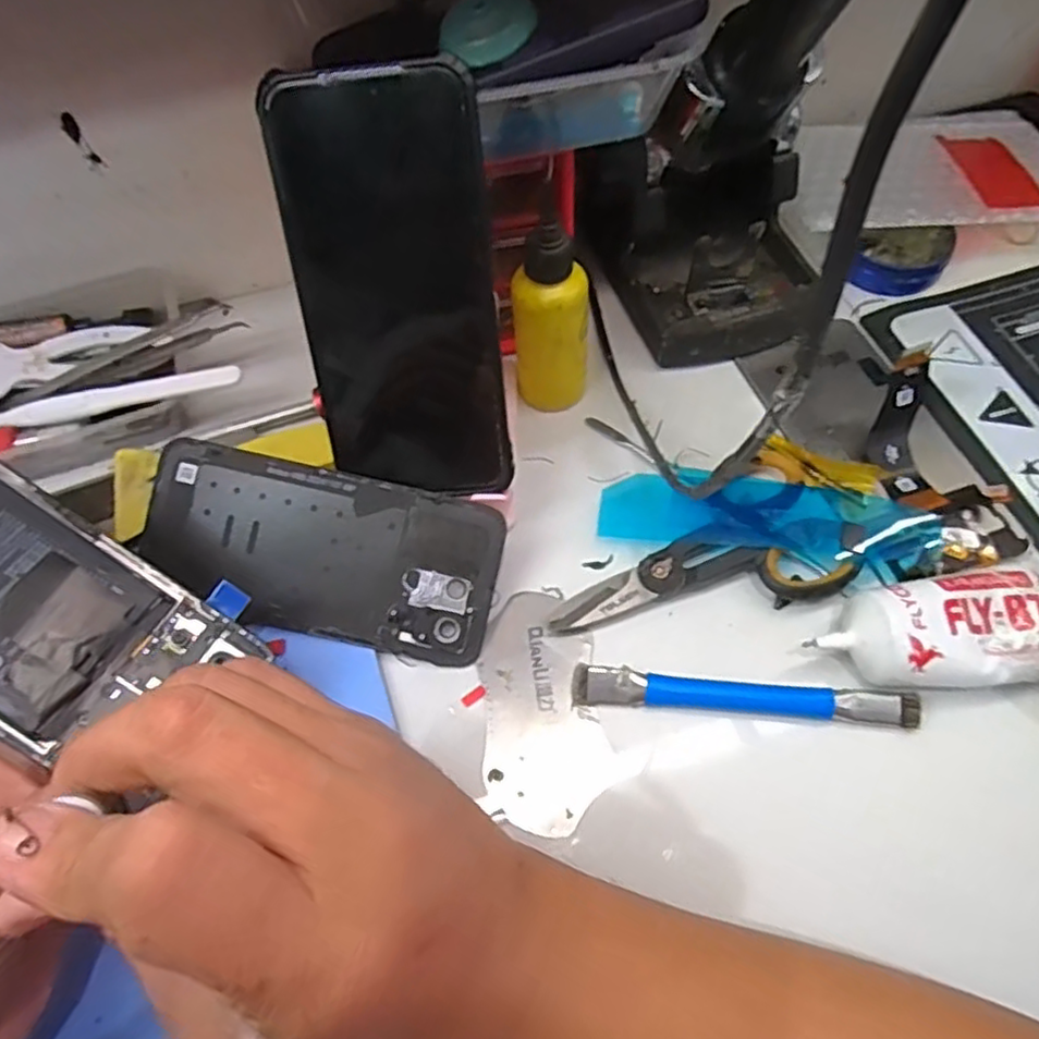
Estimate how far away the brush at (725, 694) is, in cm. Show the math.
Opposite edges: (572, 685), (922, 709)
True size across the view ≈ 14.5 cm
Size in the image = √((922 - 572)² + (709 - 685)²) = 351 px
Focal length ≈ 730 px
Distance from the camera = focal length × true size / size in the image = 730 × 14.5 / 351 = 30.2 cm
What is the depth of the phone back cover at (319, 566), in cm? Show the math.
Opposite edges: (147, 514), (494, 593)
True size across the view ≈ 15.7 cm
Size in the image = √((494 - 147)² + (593 - 514)²) = 356 px
Distance from the camera = focal length × true size / size in the image = 730 × 15.7 / 356 = 32.2 cm
